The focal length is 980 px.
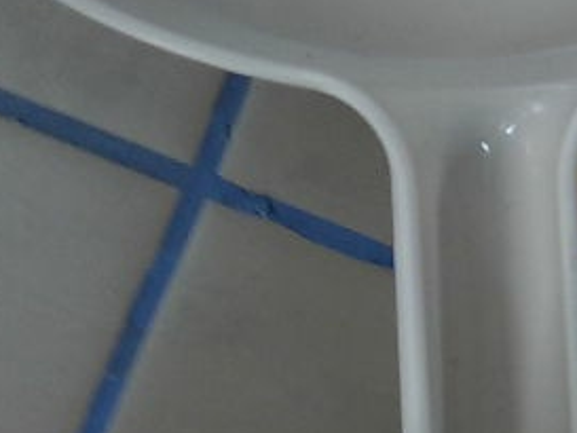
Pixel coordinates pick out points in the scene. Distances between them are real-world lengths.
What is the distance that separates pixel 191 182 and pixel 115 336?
72 mm

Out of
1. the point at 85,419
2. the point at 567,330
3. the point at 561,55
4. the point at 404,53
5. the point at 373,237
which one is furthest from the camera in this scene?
the point at 85,419

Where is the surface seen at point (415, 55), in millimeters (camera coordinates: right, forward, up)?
(27, 206, 34)

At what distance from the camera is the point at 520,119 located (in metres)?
0.152

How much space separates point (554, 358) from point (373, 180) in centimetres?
23.4

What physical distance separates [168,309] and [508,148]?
0.266m

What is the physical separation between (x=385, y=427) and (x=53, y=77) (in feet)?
0.616

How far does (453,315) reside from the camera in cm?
15.0

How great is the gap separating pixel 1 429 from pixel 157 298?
0.089m

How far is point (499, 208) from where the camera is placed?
0.152 metres

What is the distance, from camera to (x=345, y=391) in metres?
0.396

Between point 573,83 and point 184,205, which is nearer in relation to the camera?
point 573,83

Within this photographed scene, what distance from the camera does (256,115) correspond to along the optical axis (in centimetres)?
37.8

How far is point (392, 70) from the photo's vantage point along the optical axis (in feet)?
0.575

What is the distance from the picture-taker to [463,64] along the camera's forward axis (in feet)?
0.635

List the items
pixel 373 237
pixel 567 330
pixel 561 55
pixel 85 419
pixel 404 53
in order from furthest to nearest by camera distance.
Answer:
pixel 85 419, pixel 373 237, pixel 404 53, pixel 561 55, pixel 567 330

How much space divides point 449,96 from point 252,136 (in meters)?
0.229

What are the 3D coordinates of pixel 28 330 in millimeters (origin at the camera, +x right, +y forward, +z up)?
(-103, 413, -46)

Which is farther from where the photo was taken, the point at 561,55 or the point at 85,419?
the point at 85,419

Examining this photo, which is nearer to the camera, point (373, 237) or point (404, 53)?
point (404, 53)

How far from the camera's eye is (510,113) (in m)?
0.152

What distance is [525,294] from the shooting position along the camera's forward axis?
5.83 inches

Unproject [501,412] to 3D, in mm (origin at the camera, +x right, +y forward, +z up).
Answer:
(32, 145, -30)
